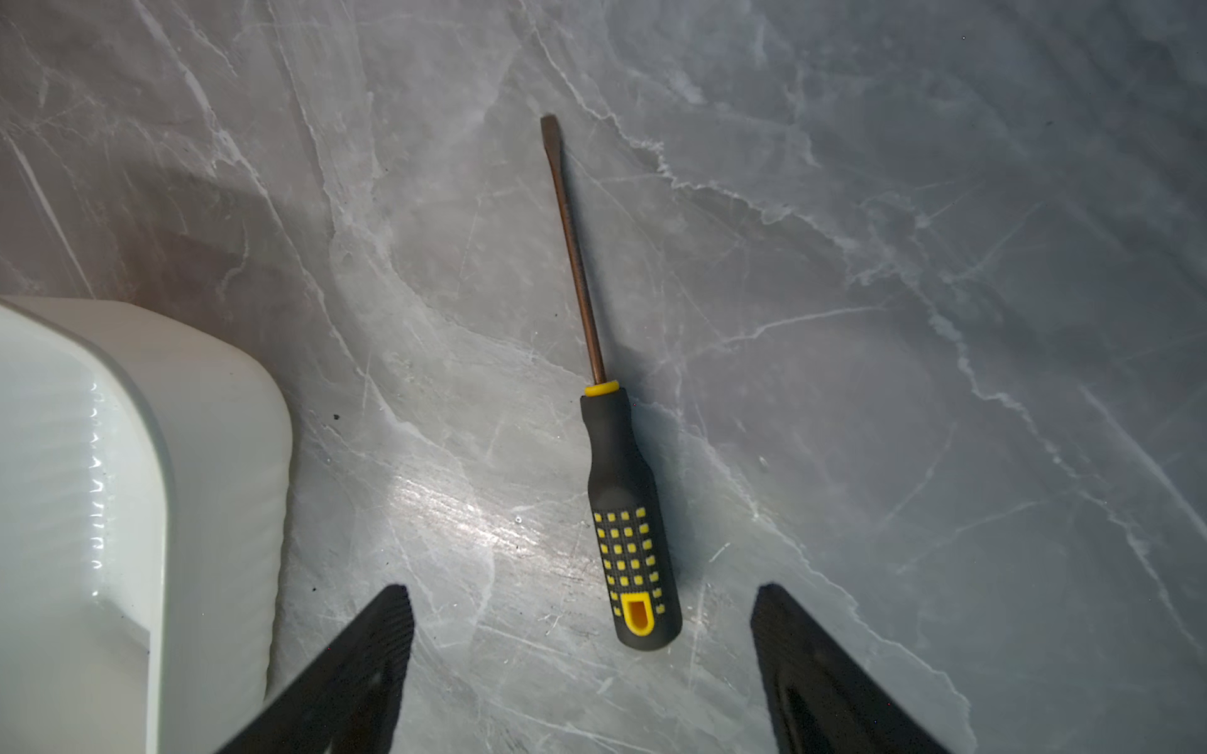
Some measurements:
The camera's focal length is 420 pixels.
[request] Please report the distance between the lens and the handle. Tell me briefly.
[reply] The camera is 15.2 cm from the handle.
[request] Not the length, the width: how wide is the handle? Tell me briefly.
[reply] Something like 2.5 cm.
